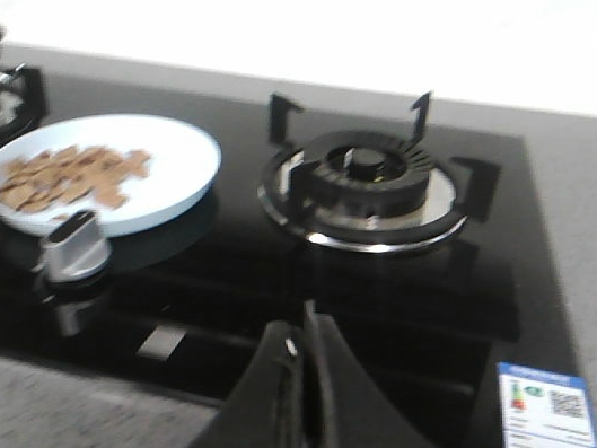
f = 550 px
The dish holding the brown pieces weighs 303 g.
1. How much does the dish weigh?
The dish weighs 303 g.
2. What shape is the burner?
Round
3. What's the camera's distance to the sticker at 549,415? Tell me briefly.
29.7 centimetres, roughly.
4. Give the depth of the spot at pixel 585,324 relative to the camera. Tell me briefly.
36.8 centimetres from the camera.
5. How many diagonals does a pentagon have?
A pentagon has five diagonals.
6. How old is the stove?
Can't tell from the photo
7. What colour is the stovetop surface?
Black
